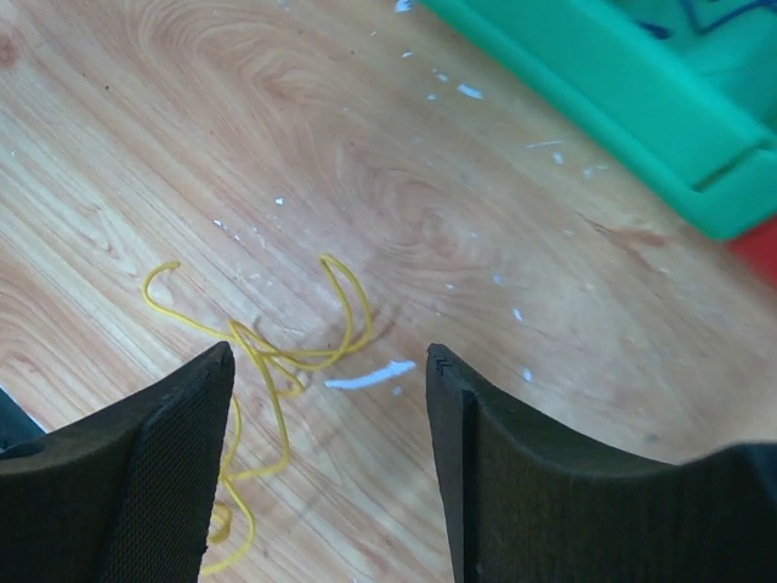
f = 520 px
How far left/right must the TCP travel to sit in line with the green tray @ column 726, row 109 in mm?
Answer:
97 mm right
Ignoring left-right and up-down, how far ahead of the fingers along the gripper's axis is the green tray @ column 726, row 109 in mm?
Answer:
33 mm
